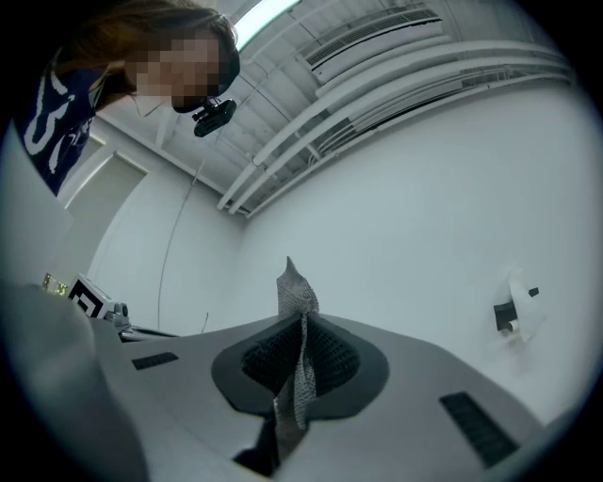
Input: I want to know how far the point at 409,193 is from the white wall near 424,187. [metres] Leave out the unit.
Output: 0.10
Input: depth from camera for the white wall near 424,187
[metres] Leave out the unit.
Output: 0.68
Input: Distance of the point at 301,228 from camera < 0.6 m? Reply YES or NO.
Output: NO
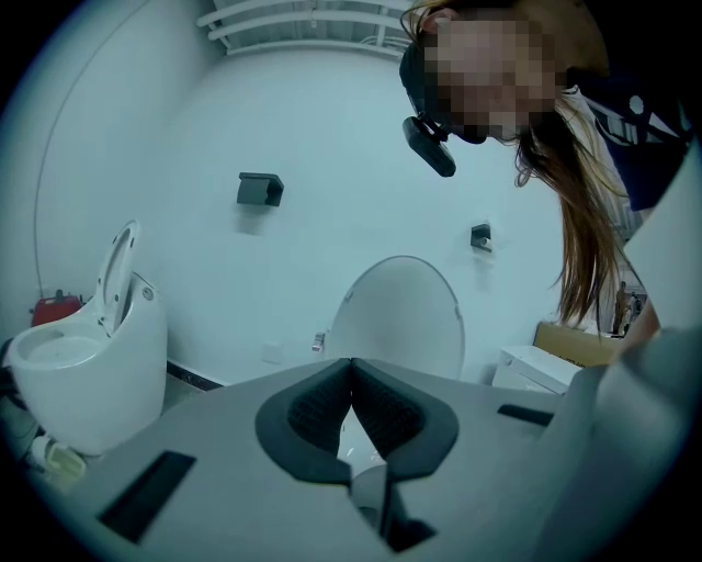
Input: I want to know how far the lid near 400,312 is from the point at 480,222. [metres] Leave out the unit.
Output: 0.86
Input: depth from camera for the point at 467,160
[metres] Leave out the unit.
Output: 0.79
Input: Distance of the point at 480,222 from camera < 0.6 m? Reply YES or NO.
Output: NO
